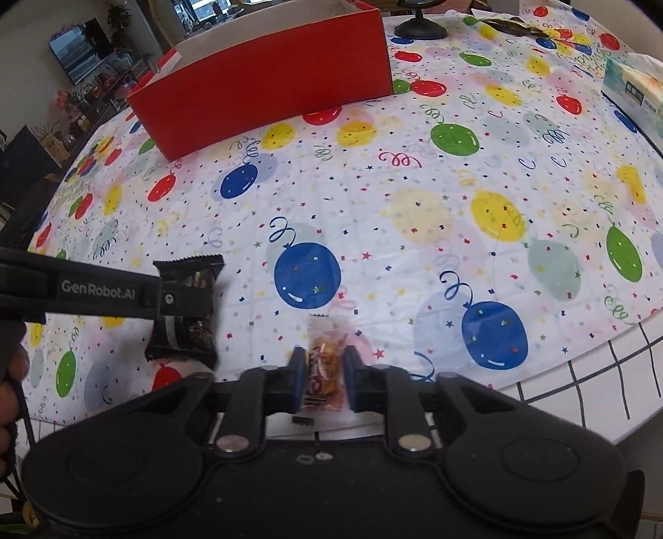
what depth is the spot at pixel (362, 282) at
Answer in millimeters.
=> The spot at pixel (362, 282) sits about 191 mm away.
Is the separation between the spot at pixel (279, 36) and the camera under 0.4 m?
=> Yes
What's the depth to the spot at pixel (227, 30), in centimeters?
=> It's 33.8 cm away.
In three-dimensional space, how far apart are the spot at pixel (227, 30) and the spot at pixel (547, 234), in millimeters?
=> ~495 mm
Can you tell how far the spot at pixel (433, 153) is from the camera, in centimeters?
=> Roughly 23.4 cm from the viewpoint.
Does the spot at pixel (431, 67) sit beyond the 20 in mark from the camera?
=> No
